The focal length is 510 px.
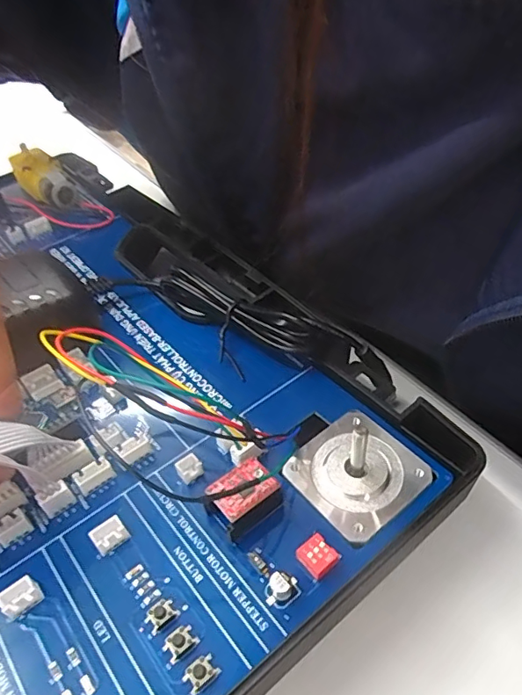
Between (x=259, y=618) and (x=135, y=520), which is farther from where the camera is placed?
(x=135, y=520)

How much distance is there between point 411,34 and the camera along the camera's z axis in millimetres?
164

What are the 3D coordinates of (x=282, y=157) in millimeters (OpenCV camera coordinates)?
(9, -77, 213)

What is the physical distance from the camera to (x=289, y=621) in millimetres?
148

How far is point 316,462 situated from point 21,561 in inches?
4.13

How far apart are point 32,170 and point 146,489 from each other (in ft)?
0.77

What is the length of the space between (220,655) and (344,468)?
0.237 feet

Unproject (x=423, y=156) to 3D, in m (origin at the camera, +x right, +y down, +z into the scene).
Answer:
(0.058, -0.068, 0.185)

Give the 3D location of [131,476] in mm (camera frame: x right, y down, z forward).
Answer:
(-48, 48, 188)

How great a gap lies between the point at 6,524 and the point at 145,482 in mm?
47

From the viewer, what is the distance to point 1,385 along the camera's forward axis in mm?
161

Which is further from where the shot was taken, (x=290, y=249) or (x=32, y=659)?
(x=290, y=249)

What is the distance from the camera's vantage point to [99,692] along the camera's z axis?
0.14 m

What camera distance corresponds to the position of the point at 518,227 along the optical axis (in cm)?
16.5

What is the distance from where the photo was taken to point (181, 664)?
14.2 cm

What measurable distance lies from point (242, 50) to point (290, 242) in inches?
3.22

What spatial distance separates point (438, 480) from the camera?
177 mm

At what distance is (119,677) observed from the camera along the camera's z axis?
14.1cm

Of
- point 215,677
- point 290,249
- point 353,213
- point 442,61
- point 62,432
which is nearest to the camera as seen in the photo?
point 215,677

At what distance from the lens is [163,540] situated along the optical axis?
0.556 feet

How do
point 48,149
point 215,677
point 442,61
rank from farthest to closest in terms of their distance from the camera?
point 48,149
point 442,61
point 215,677

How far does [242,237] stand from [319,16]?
10.8 cm

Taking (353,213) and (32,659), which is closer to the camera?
(32,659)
